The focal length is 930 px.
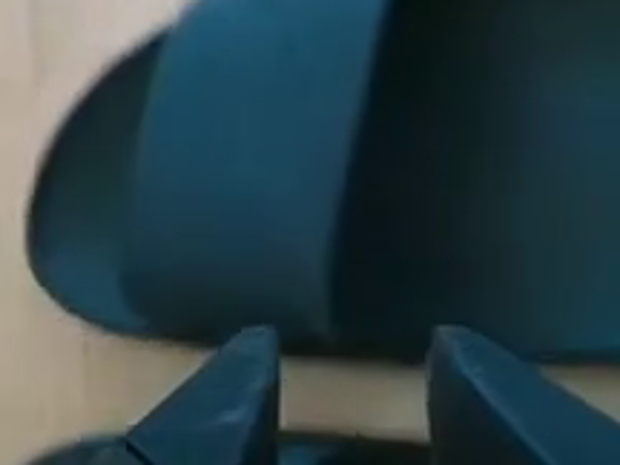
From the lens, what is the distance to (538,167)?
20.4 centimetres

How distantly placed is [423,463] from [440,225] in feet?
0.174

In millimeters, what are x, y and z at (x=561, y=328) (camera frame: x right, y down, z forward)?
(52, 20, 195)

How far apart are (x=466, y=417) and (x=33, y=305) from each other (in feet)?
0.719

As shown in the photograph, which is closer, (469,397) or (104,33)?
(469,397)

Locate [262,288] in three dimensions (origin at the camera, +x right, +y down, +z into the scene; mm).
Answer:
(-10, 11, 190)

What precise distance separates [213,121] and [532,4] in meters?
0.077

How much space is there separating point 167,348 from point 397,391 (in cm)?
7.2

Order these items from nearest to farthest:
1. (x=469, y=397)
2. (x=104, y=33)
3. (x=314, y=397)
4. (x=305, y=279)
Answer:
(x=469, y=397) → (x=305, y=279) → (x=314, y=397) → (x=104, y=33)

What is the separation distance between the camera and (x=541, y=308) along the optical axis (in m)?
0.198

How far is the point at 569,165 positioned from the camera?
20.1 centimetres

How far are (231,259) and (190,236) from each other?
1.2 cm

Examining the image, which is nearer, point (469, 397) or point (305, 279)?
point (469, 397)

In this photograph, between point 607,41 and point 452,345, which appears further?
point 607,41

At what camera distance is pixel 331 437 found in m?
0.222

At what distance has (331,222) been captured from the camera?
17.9 centimetres

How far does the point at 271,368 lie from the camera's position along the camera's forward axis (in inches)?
3.75

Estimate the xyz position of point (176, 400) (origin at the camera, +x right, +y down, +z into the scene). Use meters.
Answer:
(-0.012, 0.015, 0.085)

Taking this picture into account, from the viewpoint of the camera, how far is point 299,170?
0.606 ft

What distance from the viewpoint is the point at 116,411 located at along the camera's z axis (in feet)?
0.864

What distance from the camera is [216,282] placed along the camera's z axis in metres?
0.197

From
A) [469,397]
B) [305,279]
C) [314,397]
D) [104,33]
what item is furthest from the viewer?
[104,33]

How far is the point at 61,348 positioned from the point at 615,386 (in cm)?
15.9
